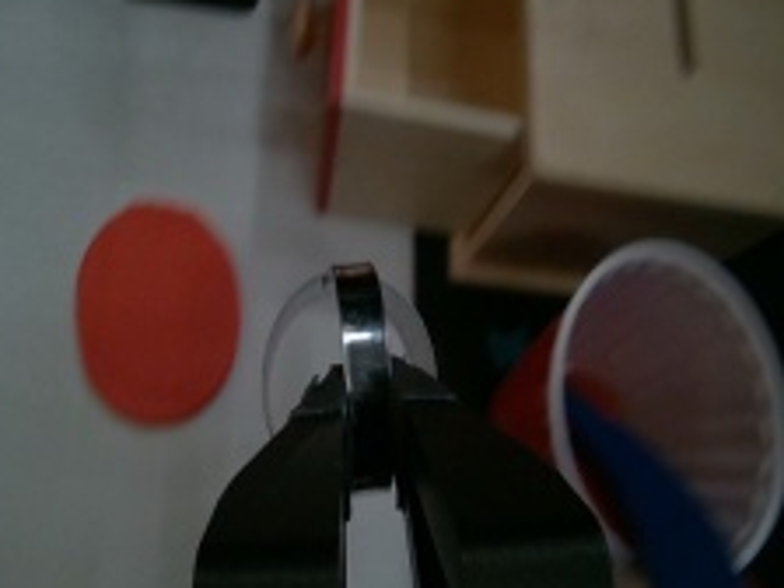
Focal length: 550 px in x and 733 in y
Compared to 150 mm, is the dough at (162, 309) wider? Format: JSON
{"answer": false}

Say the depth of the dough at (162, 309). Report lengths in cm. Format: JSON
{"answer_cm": 30.7}

